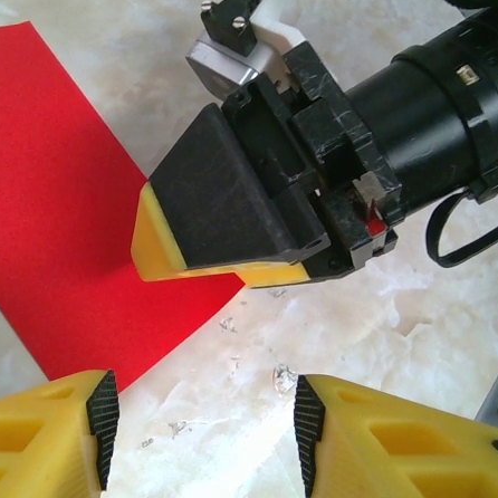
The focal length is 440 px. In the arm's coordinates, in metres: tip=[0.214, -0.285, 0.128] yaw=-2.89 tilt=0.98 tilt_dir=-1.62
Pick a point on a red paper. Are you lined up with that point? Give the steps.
Red paper: at (30, 184)
Spot straight below the gripper: (96, 422)
Gap right in the picture ≈ -0.046 m
Gap up in the picture ≈ 0.107 m
Picture right, in the arm's axes = (cos(yaw), sin(yaw)) = (cos(-2.89), sin(-2.89)) = (-0.969, -0.249)
Picture up, in the arm's axes = (-sin(yaw), cos(yaw)) = (0.249, -0.969)
Move = gap right × picture right + gap up × picture up = -0.046 × (-0.969, -0.249) + 0.107 × (0.249, -0.969) = (0.071, -0.092) m
Goal = tip + move = (0.214, -0.285) + (0.071, -0.092) = (0.285, -0.377) m
Length of the move = √(0.071² + (-0.092)²) = 0.116 m
Lined up (within 0.02 m)? 0.116 ≥ 0.02, so no
